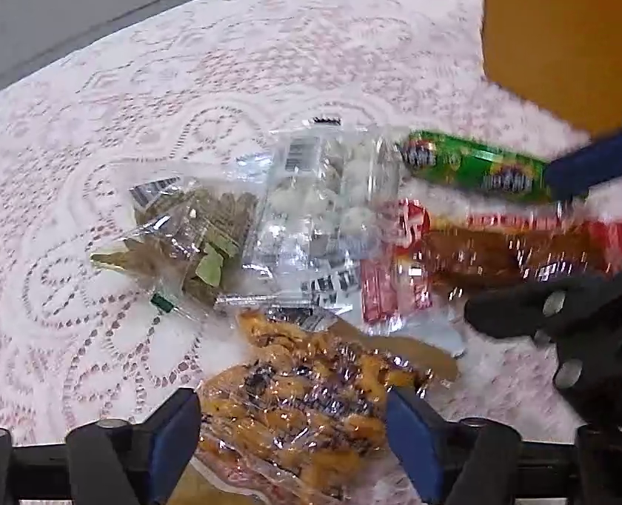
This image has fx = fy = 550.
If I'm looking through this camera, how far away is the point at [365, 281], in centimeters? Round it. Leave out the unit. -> 22
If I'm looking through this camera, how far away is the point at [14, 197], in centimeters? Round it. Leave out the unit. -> 31
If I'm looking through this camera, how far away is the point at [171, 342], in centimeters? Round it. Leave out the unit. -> 23
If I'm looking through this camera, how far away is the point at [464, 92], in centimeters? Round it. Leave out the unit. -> 32
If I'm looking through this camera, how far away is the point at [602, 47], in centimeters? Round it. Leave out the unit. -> 24
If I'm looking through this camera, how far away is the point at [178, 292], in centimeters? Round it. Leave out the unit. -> 23
